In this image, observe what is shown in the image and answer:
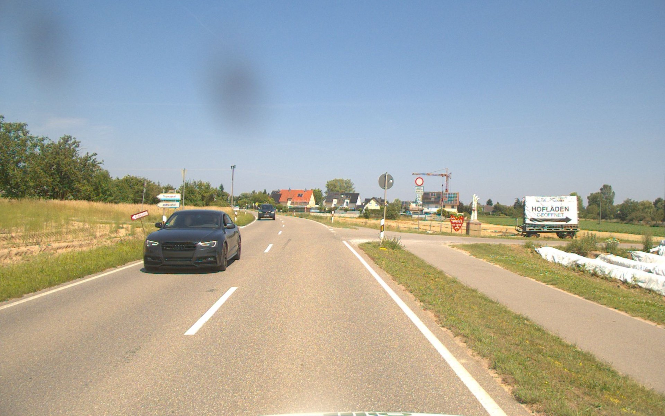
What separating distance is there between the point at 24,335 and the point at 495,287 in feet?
31.8

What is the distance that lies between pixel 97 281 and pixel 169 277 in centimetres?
140

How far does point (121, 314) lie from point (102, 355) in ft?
7.11

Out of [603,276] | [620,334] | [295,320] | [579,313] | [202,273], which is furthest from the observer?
[603,276]

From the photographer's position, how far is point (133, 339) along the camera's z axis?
632cm

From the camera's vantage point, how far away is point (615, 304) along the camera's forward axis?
37.1 ft

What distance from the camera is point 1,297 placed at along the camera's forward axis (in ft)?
29.2

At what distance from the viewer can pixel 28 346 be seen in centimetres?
610

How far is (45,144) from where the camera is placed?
5199 centimetres

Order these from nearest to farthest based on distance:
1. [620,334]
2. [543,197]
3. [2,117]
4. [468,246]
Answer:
[620,334], [468,246], [543,197], [2,117]

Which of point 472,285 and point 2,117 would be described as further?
point 2,117

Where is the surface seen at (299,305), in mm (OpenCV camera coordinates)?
(-599, 1487, 8632)

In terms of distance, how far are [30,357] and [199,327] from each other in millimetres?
1996

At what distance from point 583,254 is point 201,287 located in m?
19.6

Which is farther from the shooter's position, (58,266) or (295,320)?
(58,266)

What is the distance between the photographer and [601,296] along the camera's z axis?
12271 millimetres

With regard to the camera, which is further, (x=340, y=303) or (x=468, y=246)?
(x=468, y=246)

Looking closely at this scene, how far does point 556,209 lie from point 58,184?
161 feet

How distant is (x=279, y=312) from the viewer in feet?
26.5

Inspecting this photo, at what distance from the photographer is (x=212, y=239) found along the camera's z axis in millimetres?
13541

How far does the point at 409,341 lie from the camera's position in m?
6.38

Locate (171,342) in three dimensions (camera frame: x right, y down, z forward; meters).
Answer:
(-1.85, 1.46, 6.22)

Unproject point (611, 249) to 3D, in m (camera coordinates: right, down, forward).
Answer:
(12.96, 2.04, 26.47)
